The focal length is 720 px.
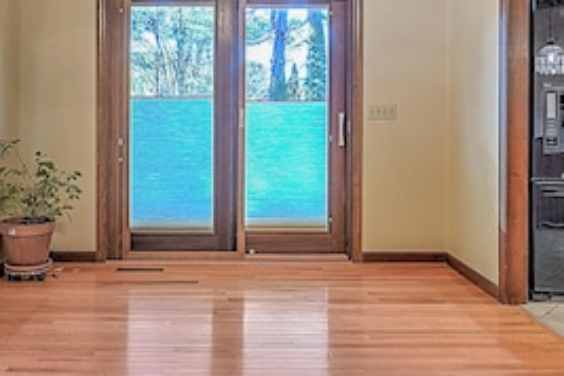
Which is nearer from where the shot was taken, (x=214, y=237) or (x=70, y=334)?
(x=70, y=334)

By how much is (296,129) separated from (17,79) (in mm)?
2140

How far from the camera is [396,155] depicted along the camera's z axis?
5.38 metres

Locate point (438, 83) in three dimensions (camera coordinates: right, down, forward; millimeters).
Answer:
(1145, -783, 5356)

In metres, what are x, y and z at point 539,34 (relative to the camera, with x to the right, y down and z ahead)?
(1.56, -0.94, 4.44)

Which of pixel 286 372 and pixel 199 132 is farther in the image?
pixel 199 132

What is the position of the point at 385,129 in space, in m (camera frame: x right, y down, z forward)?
(0.75, -0.44, 5.35)

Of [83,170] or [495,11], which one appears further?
[83,170]

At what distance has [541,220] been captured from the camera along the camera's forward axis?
4.50 m

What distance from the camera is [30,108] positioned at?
5.12m

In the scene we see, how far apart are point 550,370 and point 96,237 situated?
3211 millimetres

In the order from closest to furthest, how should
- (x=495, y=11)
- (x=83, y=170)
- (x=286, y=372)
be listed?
(x=286, y=372), (x=495, y=11), (x=83, y=170)

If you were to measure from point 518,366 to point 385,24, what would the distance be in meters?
2.75

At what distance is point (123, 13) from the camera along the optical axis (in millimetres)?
5244

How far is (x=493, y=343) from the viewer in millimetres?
3706

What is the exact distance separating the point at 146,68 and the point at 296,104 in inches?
47.4

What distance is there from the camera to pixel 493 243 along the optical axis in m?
4.57

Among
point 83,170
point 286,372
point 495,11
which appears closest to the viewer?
point 286,372

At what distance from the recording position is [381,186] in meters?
5.40

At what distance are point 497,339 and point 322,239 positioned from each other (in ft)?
6.96

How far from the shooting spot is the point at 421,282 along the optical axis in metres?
4.94

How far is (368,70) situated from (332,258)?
1444 millimetres

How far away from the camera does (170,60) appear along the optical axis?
5459mm
